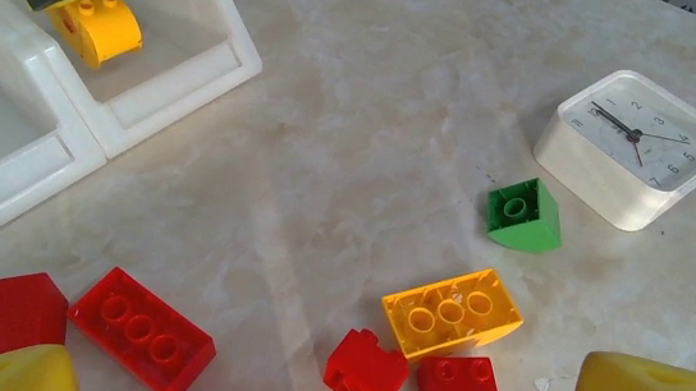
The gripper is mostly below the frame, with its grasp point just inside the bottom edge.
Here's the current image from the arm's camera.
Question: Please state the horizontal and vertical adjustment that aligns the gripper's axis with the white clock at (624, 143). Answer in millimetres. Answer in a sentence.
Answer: To center the white clock at (624, 143) on the tool axis, the gripper moves 190 mm to the right and 39 mm down.

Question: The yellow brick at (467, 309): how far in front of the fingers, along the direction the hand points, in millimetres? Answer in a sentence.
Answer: The forward offset of the yellow brick at (467, 309) from the gripper's fingertips along the approach axis is 129 mm.

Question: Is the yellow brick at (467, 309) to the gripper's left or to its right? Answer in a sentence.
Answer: To line up with the yellow brick at (467, 309), the gripper must shift right.

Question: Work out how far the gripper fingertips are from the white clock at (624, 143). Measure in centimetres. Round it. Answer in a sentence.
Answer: Right now, the white clock at (624, 143) is 30 cm from the gripper tips.

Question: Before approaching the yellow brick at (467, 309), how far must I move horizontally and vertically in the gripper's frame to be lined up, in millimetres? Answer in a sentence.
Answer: Aligning the claw with the yellow brick at (467, 309) in the tool frame takes 70 mm to the right and 90 mm down.

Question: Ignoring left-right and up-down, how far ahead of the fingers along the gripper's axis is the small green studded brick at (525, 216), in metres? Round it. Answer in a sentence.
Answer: In the gripper's forward direction, the gap from the tips to the small green studded brick at (525, 216) measures 0.18 m.

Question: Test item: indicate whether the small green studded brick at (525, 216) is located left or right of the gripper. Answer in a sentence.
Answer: To reach the small green studded brick at (525, 216), the hand has to go right.

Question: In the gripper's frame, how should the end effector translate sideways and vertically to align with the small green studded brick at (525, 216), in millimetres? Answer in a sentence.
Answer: The in-plane displacement from the gripper axis to the small green studded brick at (525, 216) amounts to 113 mm to the right and 65 mm down.

